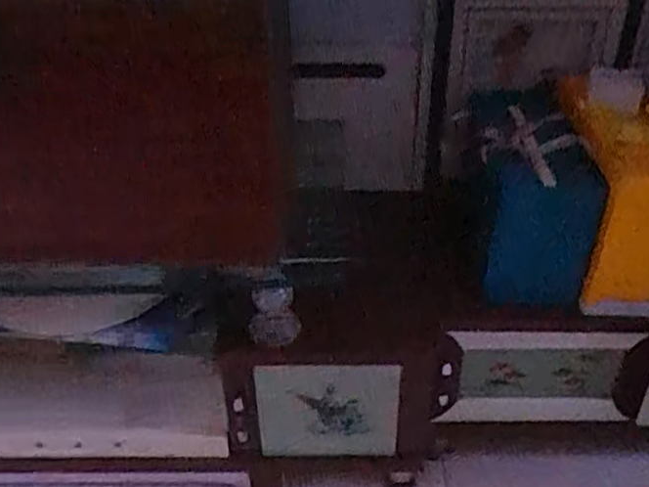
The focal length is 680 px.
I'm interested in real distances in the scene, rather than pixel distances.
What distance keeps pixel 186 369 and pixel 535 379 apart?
609mm

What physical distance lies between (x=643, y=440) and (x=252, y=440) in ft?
2.276

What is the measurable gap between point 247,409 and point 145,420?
0.612 feet

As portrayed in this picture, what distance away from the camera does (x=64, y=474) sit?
1215 millimetres

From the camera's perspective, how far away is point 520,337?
3.762ft

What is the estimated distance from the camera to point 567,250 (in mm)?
1118

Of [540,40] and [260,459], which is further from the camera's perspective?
[540,40]

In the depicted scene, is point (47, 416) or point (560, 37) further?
point (560, 37)

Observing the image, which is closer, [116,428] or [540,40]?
[116,428]

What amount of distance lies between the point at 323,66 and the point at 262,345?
0.488 meters

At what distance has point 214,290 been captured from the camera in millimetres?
1044

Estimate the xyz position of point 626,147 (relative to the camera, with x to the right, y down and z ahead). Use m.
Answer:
(0.487, -0.155, 1.094)

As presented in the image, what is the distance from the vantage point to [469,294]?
3.766 ft

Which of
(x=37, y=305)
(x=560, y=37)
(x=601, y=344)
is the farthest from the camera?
(x=560, y=37)

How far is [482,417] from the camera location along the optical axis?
1.233 meters

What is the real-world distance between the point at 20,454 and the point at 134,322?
0.336 m

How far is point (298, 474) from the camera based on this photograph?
1211mm

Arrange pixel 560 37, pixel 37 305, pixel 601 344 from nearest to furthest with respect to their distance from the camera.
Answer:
pixel 37 305
pixel 601 344
pixel 560 37

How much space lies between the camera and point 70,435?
3.899 feet

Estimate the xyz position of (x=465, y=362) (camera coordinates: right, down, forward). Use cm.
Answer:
(24.2, 20.4, 116.9)

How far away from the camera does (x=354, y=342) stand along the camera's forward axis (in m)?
1.160

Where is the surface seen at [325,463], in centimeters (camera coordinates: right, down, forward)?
(0.3, 38.5, 120.1)

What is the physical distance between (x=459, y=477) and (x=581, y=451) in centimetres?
22.5
